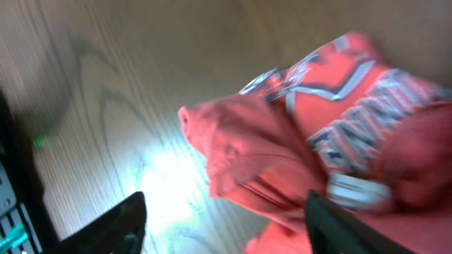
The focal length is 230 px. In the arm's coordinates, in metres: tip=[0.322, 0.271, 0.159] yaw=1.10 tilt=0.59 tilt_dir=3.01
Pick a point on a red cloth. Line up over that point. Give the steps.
Red cloth: pixel (340, 113)
Going straight down, the gripper lands at: (242, 189)
Gap right in the picture ≈ 0.072 m
Gap up in the picture ≈ 0.056 m
Picture right, in the arm's axes = (cos(yaw), sin(yaw)) = (cos(1.10), sin(1.10)) = (0.454, 0.891)
Picture up, in the arm's axes = (-sin(yaw), cos(yaw)) = (-0.891, 0.454)
Move = gap right × picture right + gap up × picture up = 0.072 × (0.454, 0.891) + 0.056 × (-0.891, 0.454) = (-0.017, 0.090) m
Goal = tip + move = (0.322, 0.271) + (-0.017, 0.090) = (0.305, 0.361) m
Distance to move = √((-0.017)² + 0.090²) = 0.092 m
Already lined up (within 0.02 m)? 0.092 ≥ 0.02, so no
